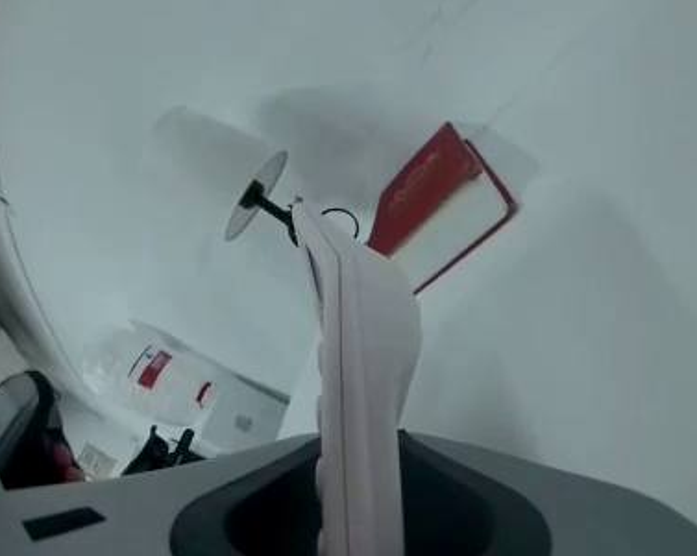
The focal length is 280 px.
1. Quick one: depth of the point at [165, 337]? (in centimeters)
Approximately 99.1 centimeters.
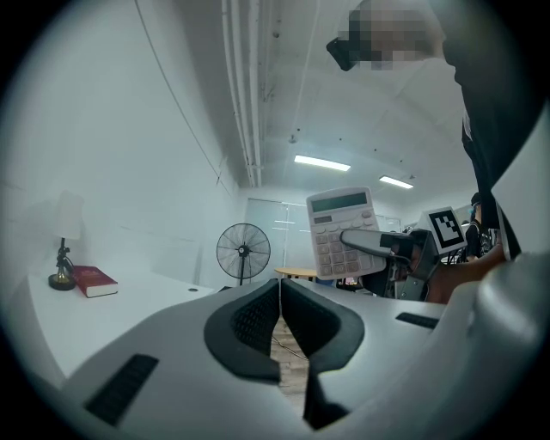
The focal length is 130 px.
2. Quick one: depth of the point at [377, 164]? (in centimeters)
Approximately 298.0 centimeters.
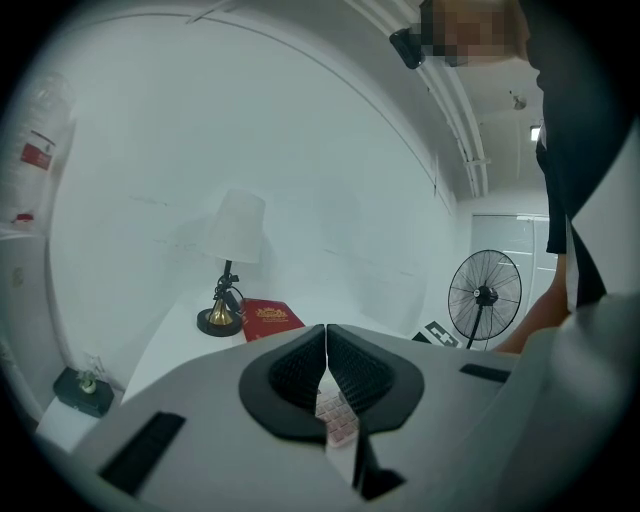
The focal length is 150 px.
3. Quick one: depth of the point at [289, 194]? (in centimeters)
Approximately 56.9 centimeters.
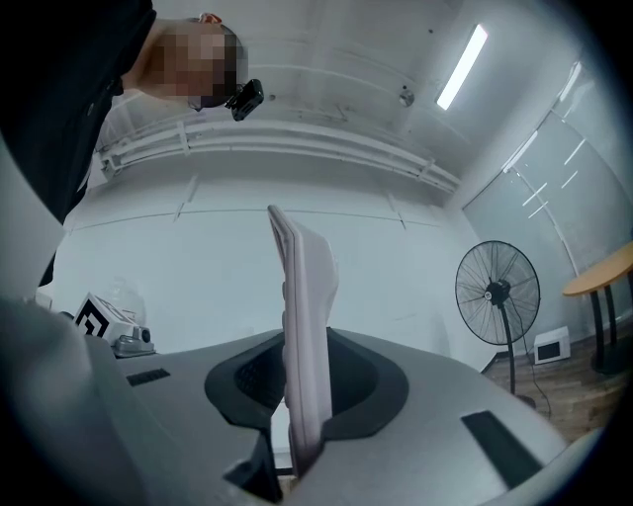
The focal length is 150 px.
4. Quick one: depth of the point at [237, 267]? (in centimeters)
Approximately 103.8 centimeters.
